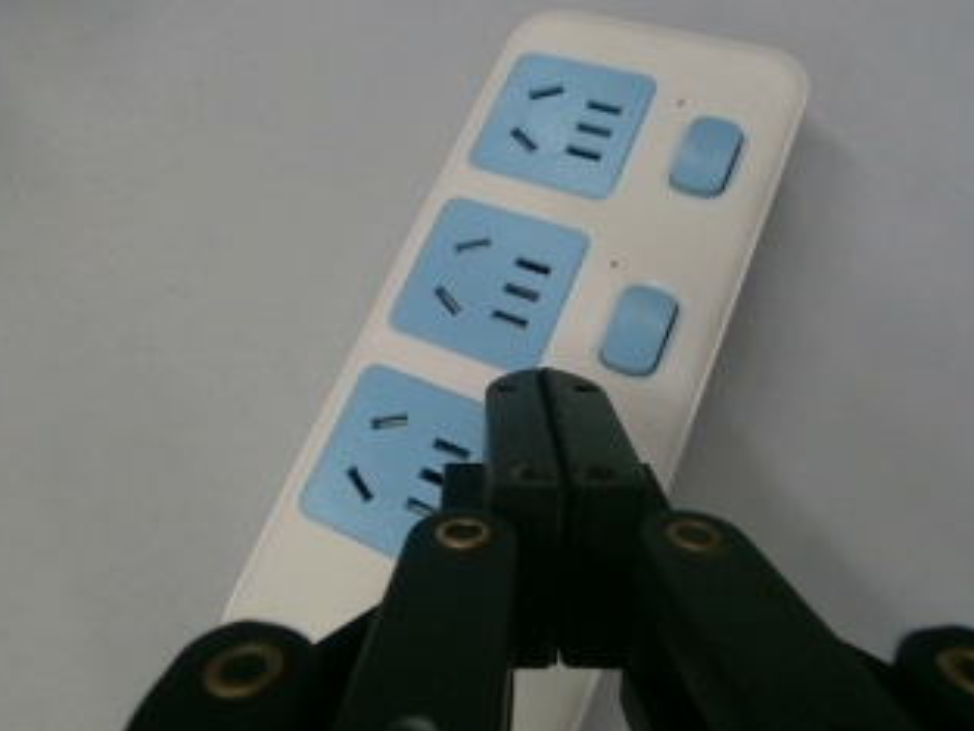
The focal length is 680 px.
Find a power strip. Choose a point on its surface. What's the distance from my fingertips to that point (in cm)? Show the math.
Where the fingertips would meet: pixel (522, 412), depth ≈ 11.2 cm
Power strip: pixel (543, 281), depth ≈ 14.0 cm
Ahead = object depth - fingertip depth = 14.0 - 11.2 = 2.8 cm
Right of the fingertips ≈ 0.7 cm
Down from the fingertips ≈ -2.5 cm
Straight-line distance = sqrt(ahead^2 + right^2 + down^2) = sqrt(2.8^2 + 0.7^2 + (-2.5)^2) = 3.8 cm
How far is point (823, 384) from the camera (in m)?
0.151
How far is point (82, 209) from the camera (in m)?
0.215
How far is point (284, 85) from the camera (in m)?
0.213
